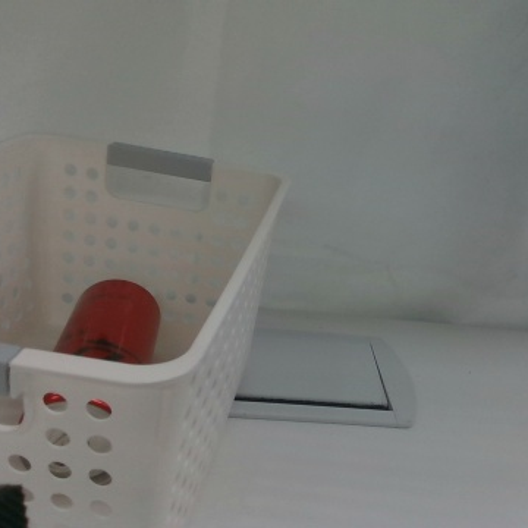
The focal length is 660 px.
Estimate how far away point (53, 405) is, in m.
0.224
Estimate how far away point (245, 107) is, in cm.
49.4
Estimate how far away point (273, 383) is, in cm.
45.1
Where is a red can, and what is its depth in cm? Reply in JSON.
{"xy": [110, 329], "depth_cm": 39.2}
